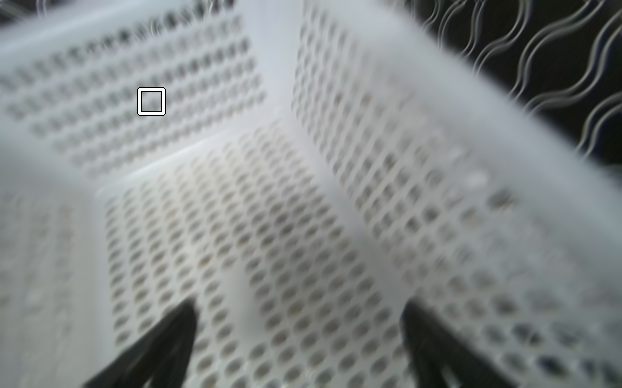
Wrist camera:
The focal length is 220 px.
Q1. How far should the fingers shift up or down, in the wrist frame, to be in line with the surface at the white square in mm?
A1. Up by 67 millimeters.

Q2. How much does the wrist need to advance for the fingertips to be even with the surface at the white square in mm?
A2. 151 millimeters.

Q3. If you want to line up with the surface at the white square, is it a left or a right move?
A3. Left.

